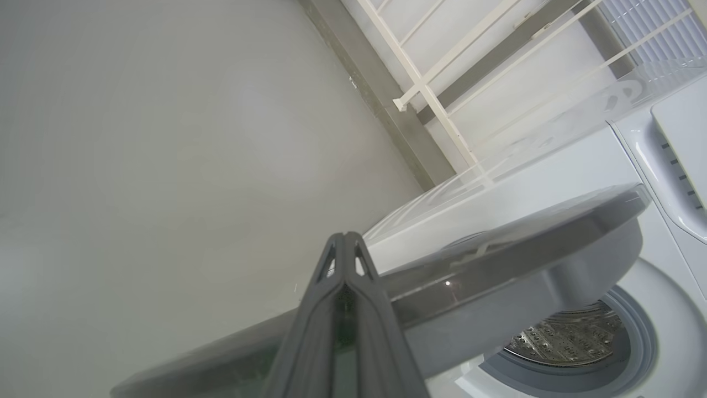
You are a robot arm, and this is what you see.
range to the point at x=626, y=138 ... 22.1 cm
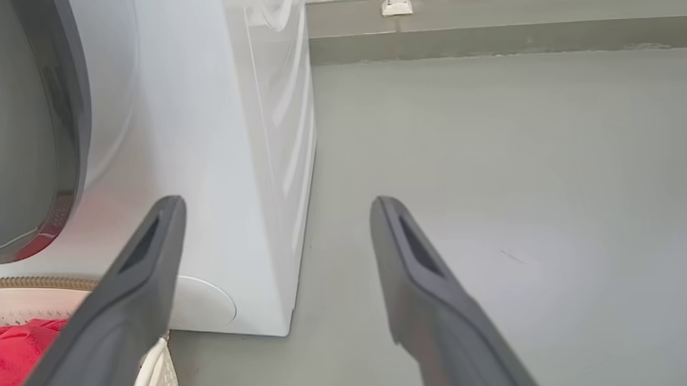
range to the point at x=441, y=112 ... 97.4 cm
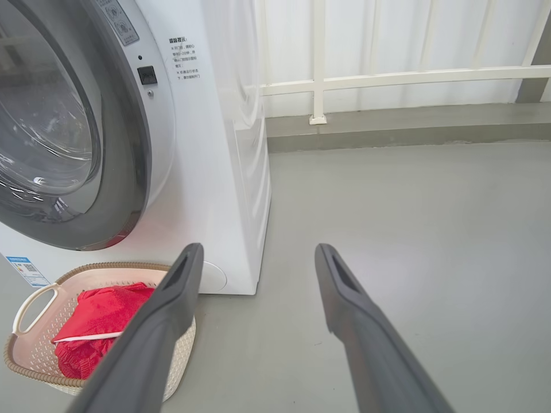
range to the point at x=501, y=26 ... 112.5 cm
